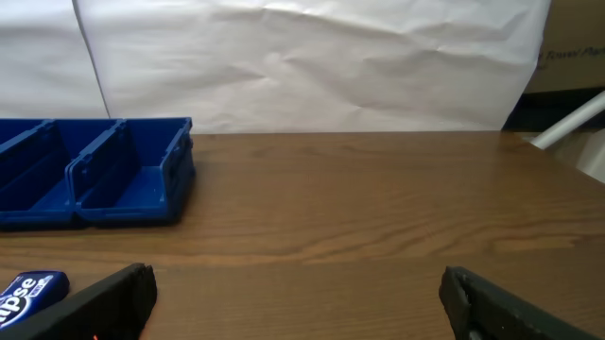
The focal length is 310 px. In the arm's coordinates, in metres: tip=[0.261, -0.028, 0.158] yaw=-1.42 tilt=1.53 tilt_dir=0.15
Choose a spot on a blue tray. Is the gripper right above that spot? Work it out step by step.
Blue tray: pixel (95, 179)
Where the gripper would land: below the picture
Gap right in the picture ≈ -0.248 m
Gap up in the picture ≈ 0.235 m
Picture right, in the arm's axes = (cos(yaw), sin(yaw)) = (cos(-1.42), sin(-1.42)) = (0.150, -0.989)
Picture up, in the arm's axes = (-sin(yaw), cos(yaw)) = (0.989, 0.150)
Move = gap right * picture right + gap up * picture up = -0.248 * (0.150, -0.989) + 0.235 * (0.989, 0.150) = (0.195, 0.281) m
Goal = tip + move = (0.261, -0.028) + (0.195, 0.281) = (0.456, 0.253) m
Distance to move = sqrt(0.195^2 + 0.281^2) = 0.342 m
Lined up (within 0.02 m)? 0.342 >= 0.02, so no
